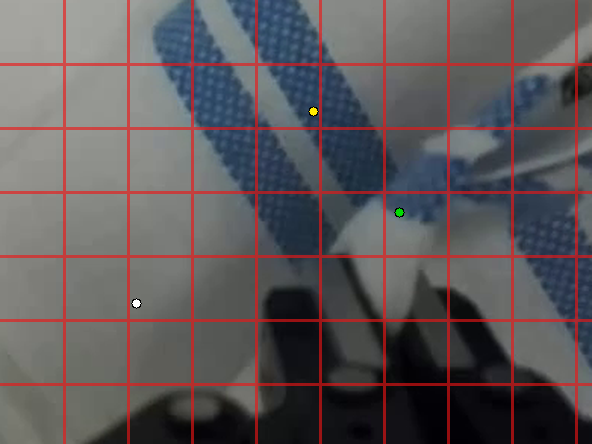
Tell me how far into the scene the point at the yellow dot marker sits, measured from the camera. 204 mm.
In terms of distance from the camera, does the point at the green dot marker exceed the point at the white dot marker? nope
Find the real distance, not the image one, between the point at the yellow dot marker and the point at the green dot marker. Roughly 39 mm in a straight line.
